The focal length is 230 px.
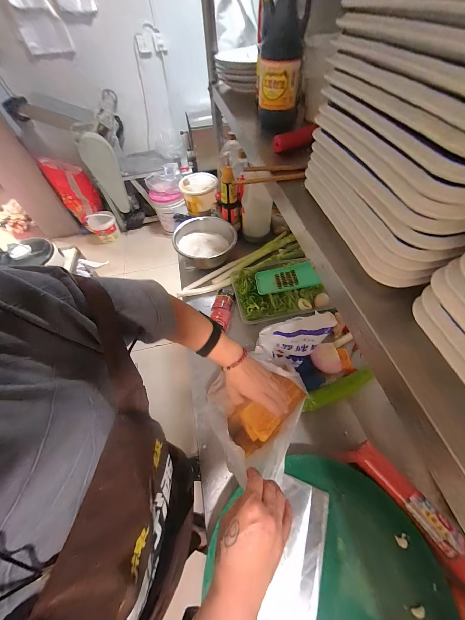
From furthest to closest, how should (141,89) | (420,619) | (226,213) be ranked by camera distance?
(141,89) > (226,213) > (420,619)

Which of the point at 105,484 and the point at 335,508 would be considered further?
the point at 335,508

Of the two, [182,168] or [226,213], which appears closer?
[226,213]

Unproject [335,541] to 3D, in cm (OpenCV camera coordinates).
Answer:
(19.2, 43.0, 42.0)

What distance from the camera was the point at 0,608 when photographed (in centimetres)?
14.5

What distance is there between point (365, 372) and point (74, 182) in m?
2.573

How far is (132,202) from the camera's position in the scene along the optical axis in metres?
2.229

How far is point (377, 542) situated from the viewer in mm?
414

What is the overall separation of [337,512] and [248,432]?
0.223m

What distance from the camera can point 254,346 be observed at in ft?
2.257

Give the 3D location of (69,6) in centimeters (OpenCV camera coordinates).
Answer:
(-102.8, -191.0, 142.5)

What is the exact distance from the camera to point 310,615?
0.365 meters

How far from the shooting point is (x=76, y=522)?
0.192m

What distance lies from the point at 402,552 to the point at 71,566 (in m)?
0.536

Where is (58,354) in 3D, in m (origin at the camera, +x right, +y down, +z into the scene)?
(-0.187, 0.048, 0.242)

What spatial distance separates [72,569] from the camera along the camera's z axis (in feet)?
0.586

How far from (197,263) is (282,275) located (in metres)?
0.334

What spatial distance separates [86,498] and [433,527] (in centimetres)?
59.1

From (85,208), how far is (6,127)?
0.681 metres

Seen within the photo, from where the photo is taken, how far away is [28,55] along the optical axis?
1636 millimetres

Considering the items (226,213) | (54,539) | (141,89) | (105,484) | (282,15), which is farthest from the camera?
(141,89)

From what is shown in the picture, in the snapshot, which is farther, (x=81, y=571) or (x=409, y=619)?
(x=409, y=619)

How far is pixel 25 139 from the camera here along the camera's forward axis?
5.794ft
